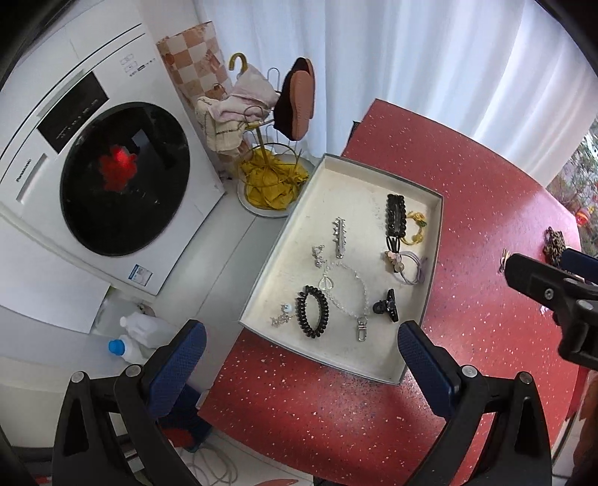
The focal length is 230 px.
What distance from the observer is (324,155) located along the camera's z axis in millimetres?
352

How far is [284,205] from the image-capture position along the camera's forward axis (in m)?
0.995

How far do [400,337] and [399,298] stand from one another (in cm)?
20.3

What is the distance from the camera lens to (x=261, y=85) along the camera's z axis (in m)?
0.576

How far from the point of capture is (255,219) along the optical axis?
100.2 centimetres

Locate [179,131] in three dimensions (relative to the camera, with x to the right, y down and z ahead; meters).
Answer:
(-0.404, -0.410, 0.606)

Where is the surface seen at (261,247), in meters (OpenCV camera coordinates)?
(-0.167, -0.035, 0.954)

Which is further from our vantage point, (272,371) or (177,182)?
(177,182)

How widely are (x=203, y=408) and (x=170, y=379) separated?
0.843ft

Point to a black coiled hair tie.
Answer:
(312,316)

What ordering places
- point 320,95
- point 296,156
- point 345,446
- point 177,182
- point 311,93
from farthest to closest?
1. point 296,156
2. point 177,182
3. point 320,95
4. point 311,93
5. point 345,446

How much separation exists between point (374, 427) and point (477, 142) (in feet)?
2.146

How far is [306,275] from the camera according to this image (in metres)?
0.309

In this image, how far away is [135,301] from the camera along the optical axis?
0.804 meters

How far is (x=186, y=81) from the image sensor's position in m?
0.554

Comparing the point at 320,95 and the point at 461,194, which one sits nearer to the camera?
the point at 461,194

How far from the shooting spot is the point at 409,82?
462 millimetres

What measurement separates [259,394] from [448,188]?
0.461 m
